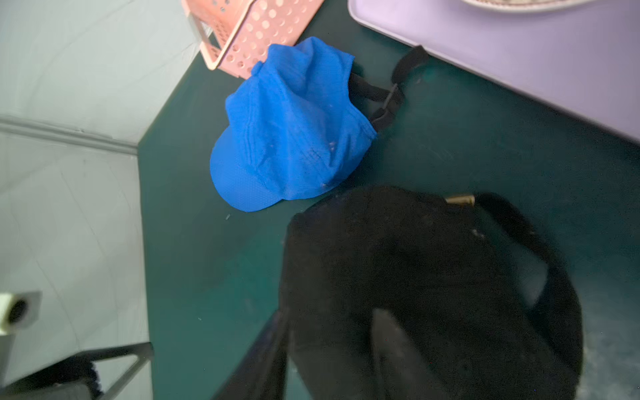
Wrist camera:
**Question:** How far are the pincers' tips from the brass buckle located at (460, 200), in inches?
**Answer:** 6.3 in

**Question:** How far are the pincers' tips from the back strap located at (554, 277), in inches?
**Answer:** 6.9 in

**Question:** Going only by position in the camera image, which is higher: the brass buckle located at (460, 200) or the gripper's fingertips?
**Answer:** the brass buckle located at (460, 200)

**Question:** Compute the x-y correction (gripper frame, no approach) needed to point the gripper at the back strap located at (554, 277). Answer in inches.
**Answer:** right 6.3 in, down 1.3 in

